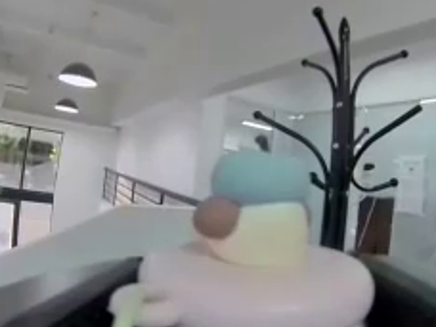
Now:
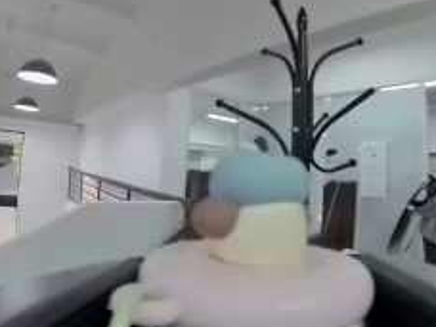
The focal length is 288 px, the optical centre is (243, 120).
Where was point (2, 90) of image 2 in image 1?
[44, 91]
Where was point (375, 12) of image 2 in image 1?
[417, 22]
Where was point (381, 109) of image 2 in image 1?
[420, 122]
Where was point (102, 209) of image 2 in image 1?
[135, 211]
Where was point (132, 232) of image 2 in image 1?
[162, 235]
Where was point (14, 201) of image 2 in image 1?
[50, 198]
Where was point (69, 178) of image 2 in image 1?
[105, 179]
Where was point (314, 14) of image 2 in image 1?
[356, 24]
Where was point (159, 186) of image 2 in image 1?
[192, 191]
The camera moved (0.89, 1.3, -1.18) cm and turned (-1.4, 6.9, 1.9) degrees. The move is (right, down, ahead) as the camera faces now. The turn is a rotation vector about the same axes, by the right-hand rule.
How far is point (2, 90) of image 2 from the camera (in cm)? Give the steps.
Match in image 1: (44, 91)
Lens distortion: too large to triangulate
Estimated depth: about 474.2 cm
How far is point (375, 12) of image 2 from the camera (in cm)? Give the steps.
Match in image 1: (417, 22)
Lens distortion: too large to triangulate
Estimated depth: about 137.5 cm
